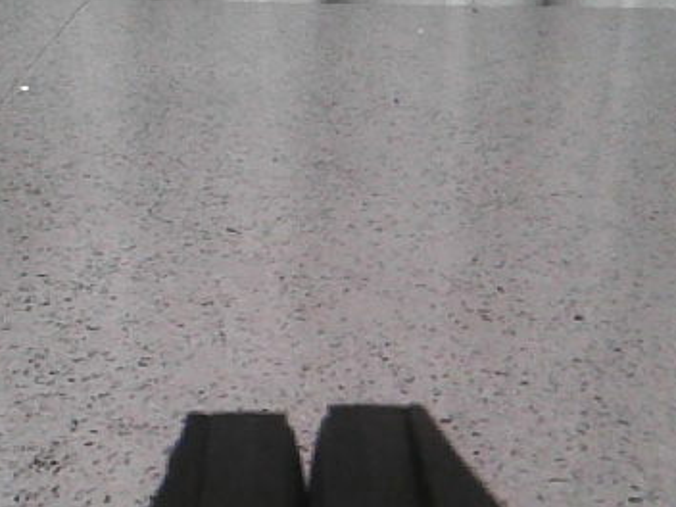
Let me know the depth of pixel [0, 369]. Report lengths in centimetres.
The camera is 27.2 centimetres from pixel [0, 369].
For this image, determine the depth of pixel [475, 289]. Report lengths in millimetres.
It's 321 millimetres away.
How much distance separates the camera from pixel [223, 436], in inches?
Roughly 4.2 inches from the viewpoint.
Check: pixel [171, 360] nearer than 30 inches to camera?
Yes.
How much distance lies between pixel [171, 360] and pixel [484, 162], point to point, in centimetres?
approx 19.5 centimetres
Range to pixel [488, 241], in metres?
0.353 metres from the camera.
